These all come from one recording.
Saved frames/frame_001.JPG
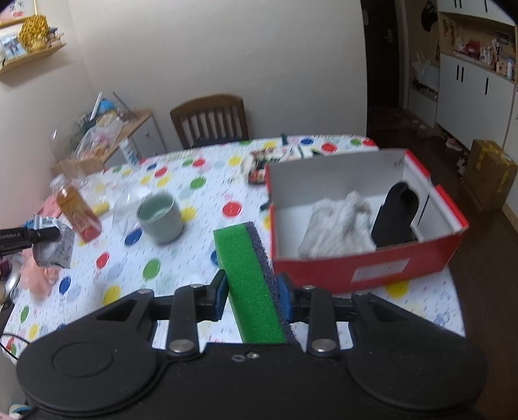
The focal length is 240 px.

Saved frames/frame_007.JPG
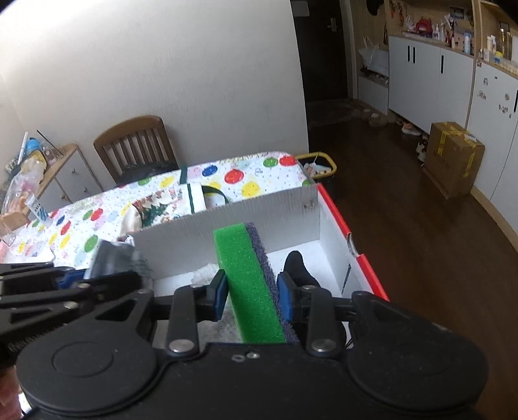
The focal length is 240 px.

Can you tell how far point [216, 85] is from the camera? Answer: about 103.4 centimetres
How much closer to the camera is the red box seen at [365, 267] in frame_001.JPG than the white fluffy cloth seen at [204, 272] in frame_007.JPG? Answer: 6.8 centimetres
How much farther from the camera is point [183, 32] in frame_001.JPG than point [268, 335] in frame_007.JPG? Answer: 83.4 centimetres
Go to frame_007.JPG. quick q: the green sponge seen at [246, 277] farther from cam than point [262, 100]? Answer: no
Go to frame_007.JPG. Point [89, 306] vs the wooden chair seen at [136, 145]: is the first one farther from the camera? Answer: no
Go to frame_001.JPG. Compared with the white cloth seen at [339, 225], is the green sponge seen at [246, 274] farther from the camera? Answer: no
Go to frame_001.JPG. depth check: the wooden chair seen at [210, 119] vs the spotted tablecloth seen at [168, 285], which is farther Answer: the wooden chair
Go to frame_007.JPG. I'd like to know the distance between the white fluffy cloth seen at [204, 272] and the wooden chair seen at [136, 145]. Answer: about 109.8 centimetres
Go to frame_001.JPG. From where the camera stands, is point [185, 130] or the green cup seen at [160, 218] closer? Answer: the green cup seen at [160, 218]
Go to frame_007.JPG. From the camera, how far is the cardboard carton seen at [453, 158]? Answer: about 110.6 centimetres
